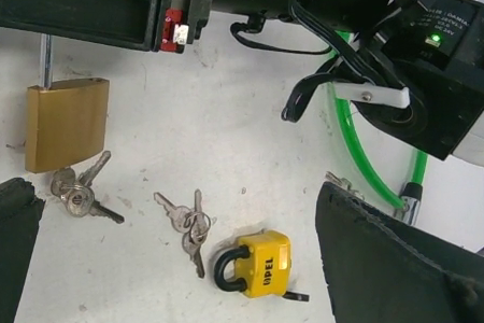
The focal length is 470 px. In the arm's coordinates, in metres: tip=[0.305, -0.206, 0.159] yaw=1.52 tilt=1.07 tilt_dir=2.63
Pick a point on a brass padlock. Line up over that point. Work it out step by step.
Brass padlock: at (68, 125)
Spot straight below the gripper: (34, 169)
Gap right in the image ~ 0.017 m
Gap up in the image ~ 0.024 m
Image right, in the arm's axes = (cos(yaw), sin(yaw)) = (cos(1.52), sin(1.52)) = (0.051, 0.999)
Image up, in the arm's axes = (-sin(yaw), cos(yaw)) = (-0.999, 0.051)
Move = gap right * image right + gap up * image up = 0.017 * (0.051, 0.999) + 0.024 * (-0.999, 0.051) = (-0.023, 0.018) m
Target = tip + move = (0.305, -0.206) + (-0.023, 0.018) = (0.282, -0.188) m
Distance to move = sqrt((-0.023)**2 + 0.018**2) = 0.029 m
Lined up already (within 0.02 m)? 0.029 >= 0.02, so no
